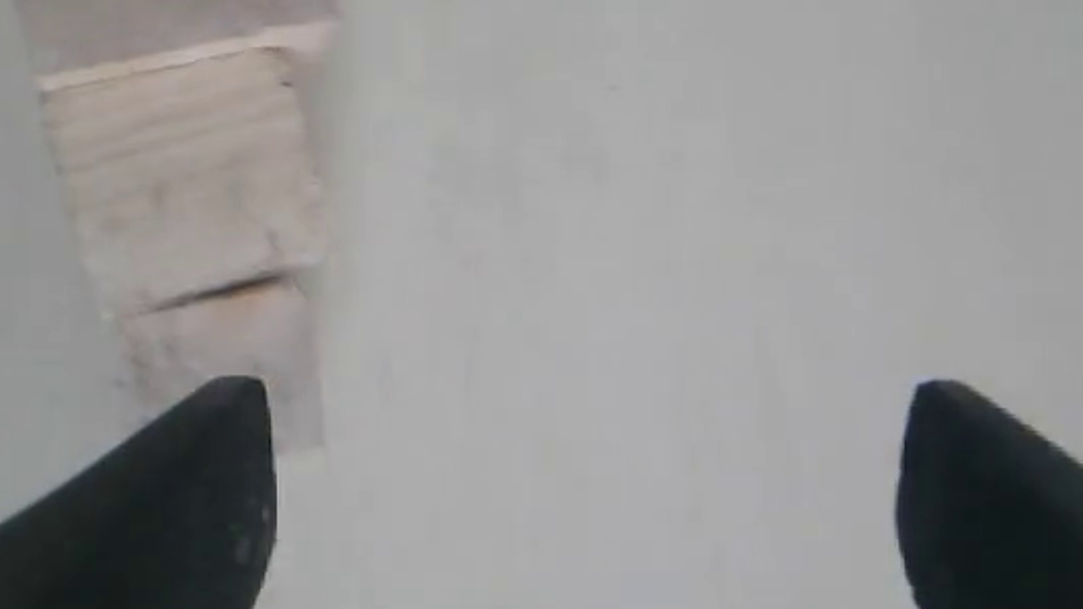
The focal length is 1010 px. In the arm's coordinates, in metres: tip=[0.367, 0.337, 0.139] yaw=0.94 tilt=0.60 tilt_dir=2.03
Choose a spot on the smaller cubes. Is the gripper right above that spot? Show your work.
Smaller cubes: at (189, 179)
Where the gripper would land: (384, 380)
Error right in the picture ≈ -0.052 m
Error up in the picture ≈ 0.045 m
Picture right, in the arm's axes = (cos(yaw), sin(yaw)) = (cos(0.94), sin(0.94)) = (0.590, 0.808)
Picture up, in the arm's axes = (-sin(yaw), cos(yaw)) = (-0.808, 0.590)
Move = error right * picture right + error up * picture up = -0.052 * (0.590, 0.808) + 0.045 * (-0.808, 0.590) = (-0.067, -0.015) m
Target = tip + move = (0.367, 0.337) + (-0.067, -0.015) = (0.300, 0.322) m
Length of the move = sqrt((-0.067)^2 + (-0.015)^2) = 0.069 m
Lined up (within 0.02 m)? 0.069 >= 0.02, so no
